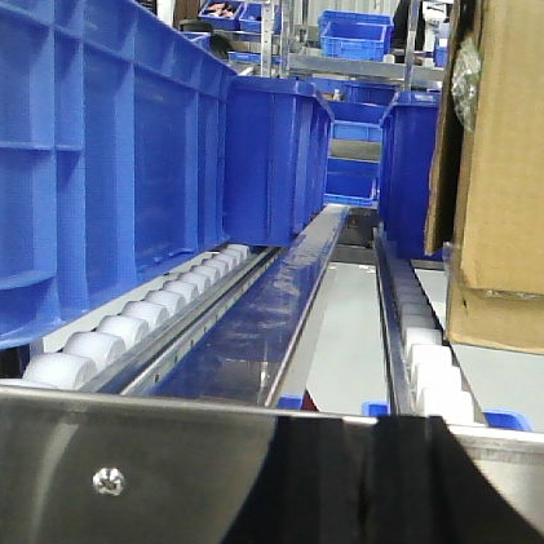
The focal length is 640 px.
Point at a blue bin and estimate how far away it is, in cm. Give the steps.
Position in the image: (277, 116)
Edge pixels: (272, 244), (281, 79)
Size in the image = sqrt((281 - 272)^2 + (244 - 79)^2) = 165 px
Physical size: about 16.8 cm
Distance from the camera = focal length * physical size / size in the image = 640 * 16.8 / 165 = 65.2 cm
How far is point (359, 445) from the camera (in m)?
0.097
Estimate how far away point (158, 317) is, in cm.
36.8
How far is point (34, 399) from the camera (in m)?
0.180
